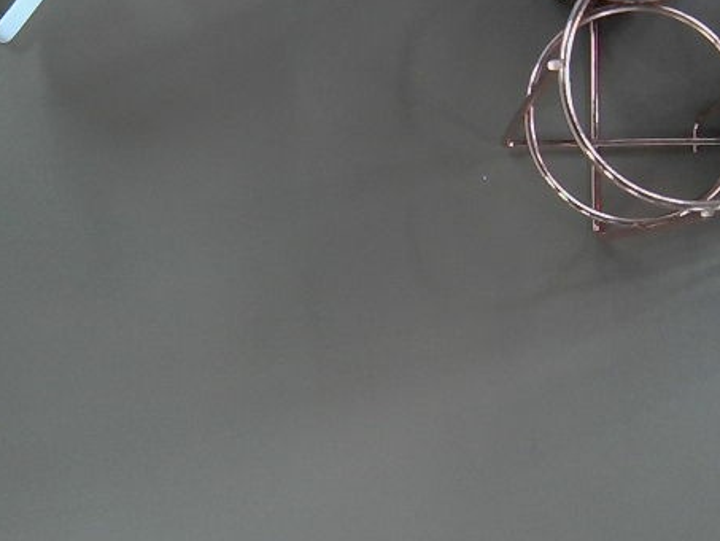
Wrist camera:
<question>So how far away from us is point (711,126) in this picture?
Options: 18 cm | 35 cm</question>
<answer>35 cm</answer>
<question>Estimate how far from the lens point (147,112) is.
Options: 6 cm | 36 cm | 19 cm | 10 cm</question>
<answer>36 cm</answer>
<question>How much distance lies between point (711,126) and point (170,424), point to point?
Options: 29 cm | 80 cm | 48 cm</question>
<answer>29 cm</answer>
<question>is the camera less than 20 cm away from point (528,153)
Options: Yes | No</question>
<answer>No</answer>
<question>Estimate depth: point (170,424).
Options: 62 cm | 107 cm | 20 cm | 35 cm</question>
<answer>35 cm</answer>
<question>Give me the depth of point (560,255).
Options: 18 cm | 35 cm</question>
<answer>35 cm</answer>
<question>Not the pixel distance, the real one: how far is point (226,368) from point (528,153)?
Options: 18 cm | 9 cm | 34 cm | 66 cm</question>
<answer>18 cm</answer>
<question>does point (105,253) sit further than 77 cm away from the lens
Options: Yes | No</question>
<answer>No</answer>
